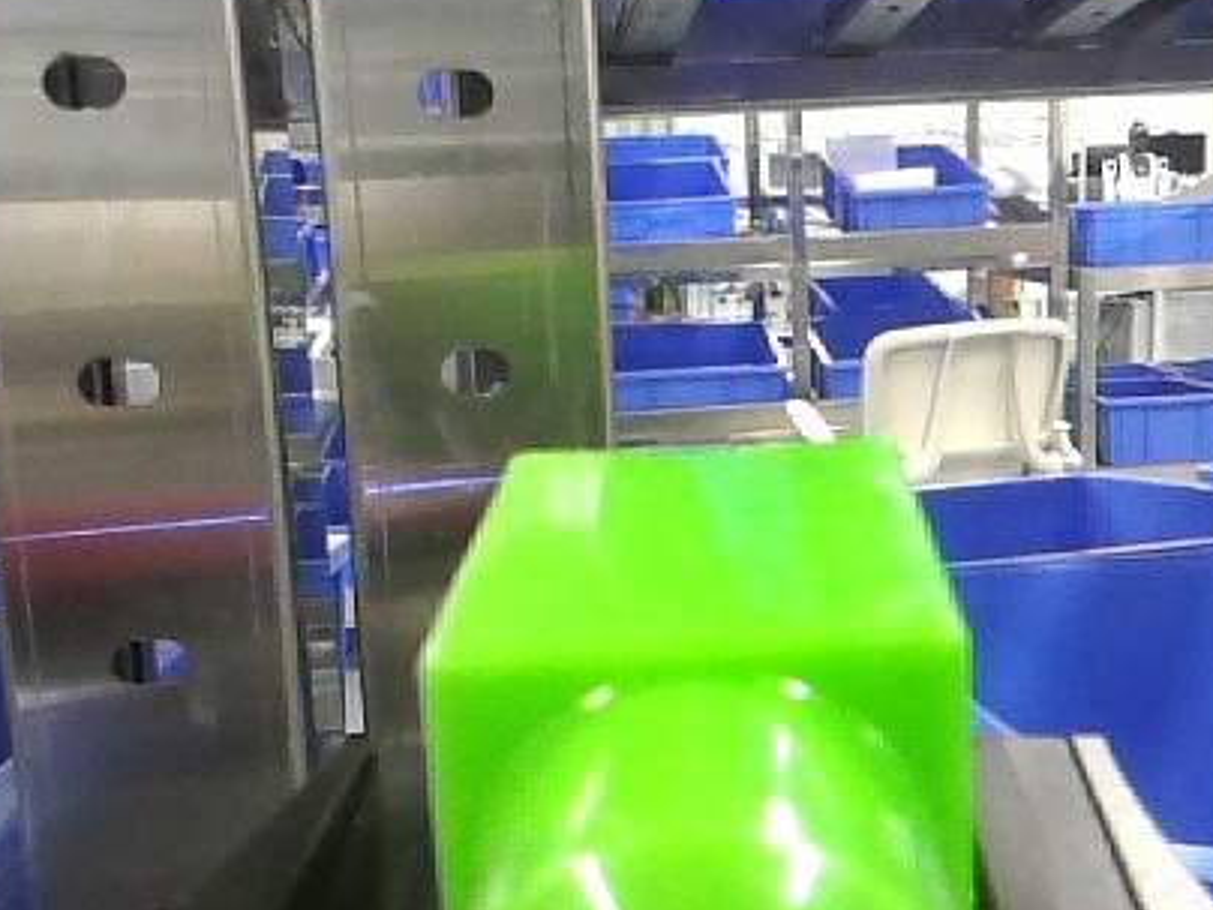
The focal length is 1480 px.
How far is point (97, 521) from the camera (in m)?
0.247
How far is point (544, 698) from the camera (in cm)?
8.6
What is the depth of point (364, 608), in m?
0.267
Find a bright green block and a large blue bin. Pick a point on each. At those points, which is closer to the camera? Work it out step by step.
Bright green block: pixel (701, 656), depth: about 8.6 cm
Large blue bin: pixel (1067, 515), depth: about 110.0 cm
Compare the depths: 8.6 < 110.0
Answer: bright green block
